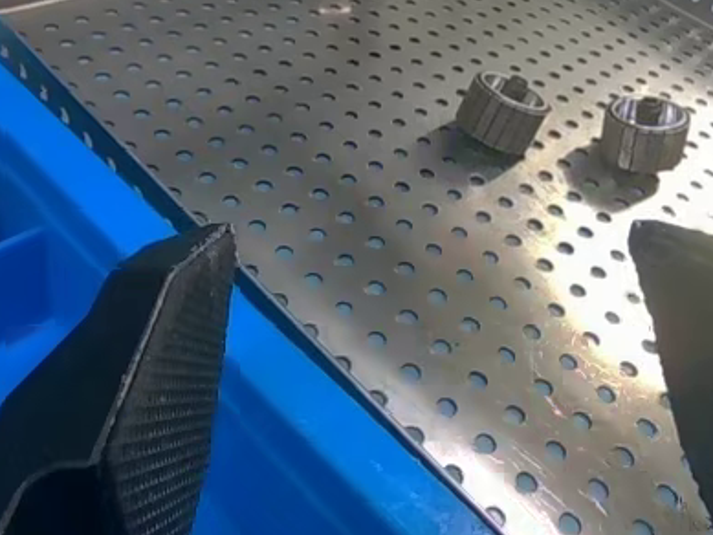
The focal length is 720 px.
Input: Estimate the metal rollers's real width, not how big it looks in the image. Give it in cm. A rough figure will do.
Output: The metal rollers: about 3 cm.
